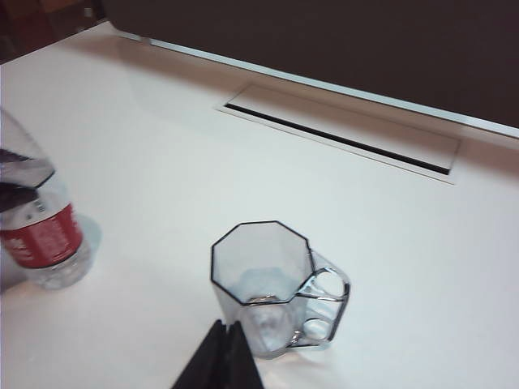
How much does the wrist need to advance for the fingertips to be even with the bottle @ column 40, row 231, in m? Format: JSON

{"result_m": 0.194}

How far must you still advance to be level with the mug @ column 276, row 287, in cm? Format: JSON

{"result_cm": 20.3}

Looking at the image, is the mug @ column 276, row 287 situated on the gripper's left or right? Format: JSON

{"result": "right"}

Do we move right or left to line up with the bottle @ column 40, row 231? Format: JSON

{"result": "left"}

